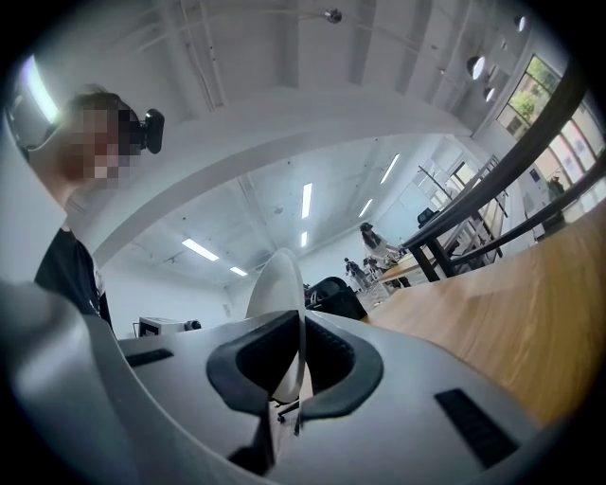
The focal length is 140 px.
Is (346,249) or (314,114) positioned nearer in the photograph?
(314,114)

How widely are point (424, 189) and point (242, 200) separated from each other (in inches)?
240.26

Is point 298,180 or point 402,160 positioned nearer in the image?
point 298,180

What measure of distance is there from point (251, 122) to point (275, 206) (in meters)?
2.672

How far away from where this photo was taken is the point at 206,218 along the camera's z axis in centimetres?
289.5

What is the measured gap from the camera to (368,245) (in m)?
2.130

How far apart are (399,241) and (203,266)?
290.47 inches

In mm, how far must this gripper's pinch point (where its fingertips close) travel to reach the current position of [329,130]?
1588

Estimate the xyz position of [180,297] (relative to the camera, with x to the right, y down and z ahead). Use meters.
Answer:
(-3.258, 1.514, 3.033)

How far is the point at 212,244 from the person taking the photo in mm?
3579

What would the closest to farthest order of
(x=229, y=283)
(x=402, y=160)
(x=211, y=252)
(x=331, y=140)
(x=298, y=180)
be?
(x=331, y=140), (x=211, y=252), (x=298, y=180), (x=402, y=160), (x=229, y=283)

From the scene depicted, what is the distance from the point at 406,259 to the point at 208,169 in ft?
7.880

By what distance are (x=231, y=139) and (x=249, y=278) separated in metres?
5.660

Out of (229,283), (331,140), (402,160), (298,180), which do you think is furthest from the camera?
(229,283)

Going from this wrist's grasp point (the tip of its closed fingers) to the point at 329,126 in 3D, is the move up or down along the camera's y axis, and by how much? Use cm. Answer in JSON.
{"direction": "up", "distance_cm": 116.9}

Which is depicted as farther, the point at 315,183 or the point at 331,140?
the point at 315,183

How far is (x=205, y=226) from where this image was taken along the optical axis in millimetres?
3057

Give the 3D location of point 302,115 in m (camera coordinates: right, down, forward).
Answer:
(0.013, -1.386, 1.264)

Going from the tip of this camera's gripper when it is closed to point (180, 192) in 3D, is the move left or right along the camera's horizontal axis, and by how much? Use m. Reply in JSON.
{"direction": "left", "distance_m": 0.995}

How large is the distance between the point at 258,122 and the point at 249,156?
0.534 m

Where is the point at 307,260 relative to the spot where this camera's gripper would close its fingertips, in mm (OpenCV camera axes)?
(263, 743, 6077)

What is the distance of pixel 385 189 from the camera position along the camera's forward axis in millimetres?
5445

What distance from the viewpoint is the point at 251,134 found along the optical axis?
1088 mm

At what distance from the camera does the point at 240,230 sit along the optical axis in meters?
3.791

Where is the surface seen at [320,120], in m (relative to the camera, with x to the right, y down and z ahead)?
(0.196, -1.241, 1.204)

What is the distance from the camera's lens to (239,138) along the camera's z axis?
1063 millimetres

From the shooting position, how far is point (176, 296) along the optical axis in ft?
9.586
